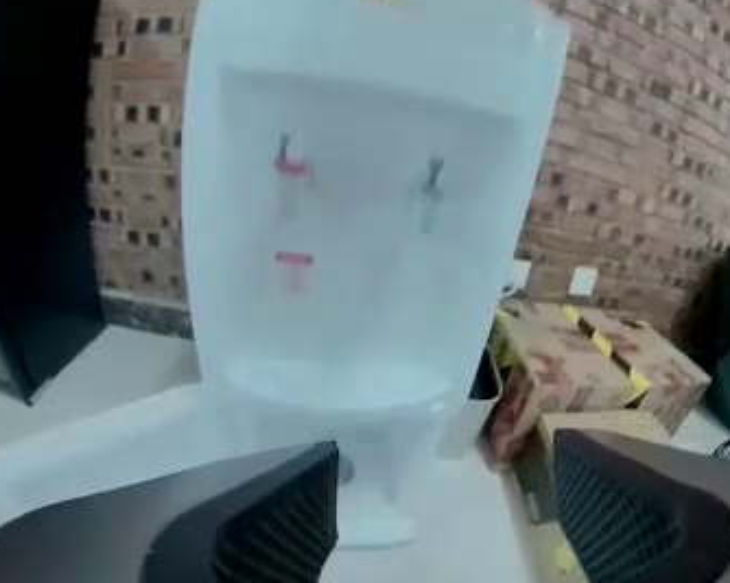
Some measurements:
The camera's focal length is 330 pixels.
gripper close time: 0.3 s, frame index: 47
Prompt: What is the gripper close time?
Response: 0.3 s

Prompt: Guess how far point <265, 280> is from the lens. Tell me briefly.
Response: Along the camera's viewing axis, point <265, 280> is 300 mm out.

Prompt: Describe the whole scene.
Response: A white water dispenser with two taps stands on a pale floor against a brown wall with a brick-like pattern. To its right are a bin and some cardboard boxes, one with yellow and black striped tape, and a tall black object is on the left. Two dark gripper jaws with textured inner faces reach in from the bottom.

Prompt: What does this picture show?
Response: A white water dispenser stands in front of a patterned brick-like wall, with a gripper's two dark jaws in the foreground.

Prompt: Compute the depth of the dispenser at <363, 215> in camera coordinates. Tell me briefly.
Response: The depth of the dispenser at <363, 215> is 259 mm.

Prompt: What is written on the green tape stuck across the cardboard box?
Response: The tape is yellow and black, not green.

